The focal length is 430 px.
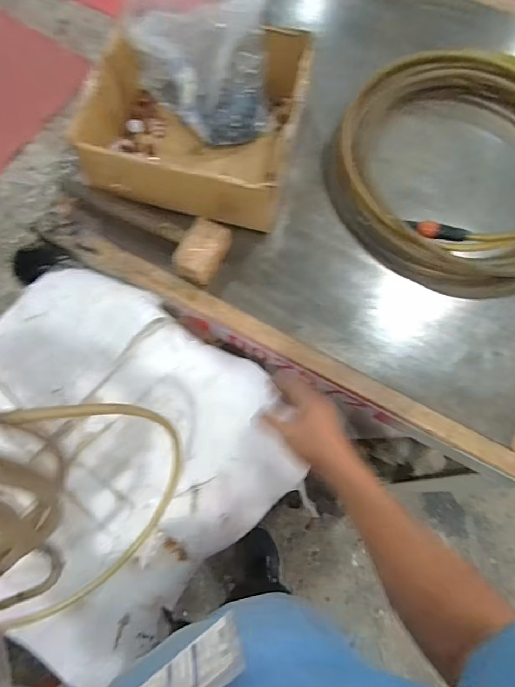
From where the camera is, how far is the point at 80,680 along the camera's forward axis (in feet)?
1.79

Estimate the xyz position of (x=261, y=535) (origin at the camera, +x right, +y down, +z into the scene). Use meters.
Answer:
(0.012, 0.558, 1.178)

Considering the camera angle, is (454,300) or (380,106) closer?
(454,300)

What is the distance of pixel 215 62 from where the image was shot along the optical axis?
2.261 feet

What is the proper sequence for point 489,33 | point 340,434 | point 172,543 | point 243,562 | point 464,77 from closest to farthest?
point 340,434 → point 172,543 → point 464,77 → point 489,33 → point 243,562

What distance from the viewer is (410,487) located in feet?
4.18

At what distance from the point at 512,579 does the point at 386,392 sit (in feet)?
3.17

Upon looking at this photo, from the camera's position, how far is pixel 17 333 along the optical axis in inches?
26.59

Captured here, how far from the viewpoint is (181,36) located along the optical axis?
68.0 centimetres

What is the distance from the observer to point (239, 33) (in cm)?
68.7

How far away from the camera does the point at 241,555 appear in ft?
3.84

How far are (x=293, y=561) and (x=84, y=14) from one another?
2.05m

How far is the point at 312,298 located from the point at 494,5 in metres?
0.79

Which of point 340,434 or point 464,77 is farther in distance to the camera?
point 464,77

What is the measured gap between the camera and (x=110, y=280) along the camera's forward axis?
69.4 centimetres

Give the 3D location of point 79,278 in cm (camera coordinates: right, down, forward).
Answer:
(-28.5, -9.8, 69.7)

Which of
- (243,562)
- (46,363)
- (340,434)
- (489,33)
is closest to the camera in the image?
(340,434)

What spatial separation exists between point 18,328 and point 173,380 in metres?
0.27

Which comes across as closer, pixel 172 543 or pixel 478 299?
pixel 172 543

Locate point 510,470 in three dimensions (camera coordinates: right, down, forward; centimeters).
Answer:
(37.8, 19.4, 63.1)

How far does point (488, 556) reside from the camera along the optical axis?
1.20 meters

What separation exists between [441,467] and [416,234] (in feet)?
2.08

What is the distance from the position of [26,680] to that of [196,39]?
1153 millimetres
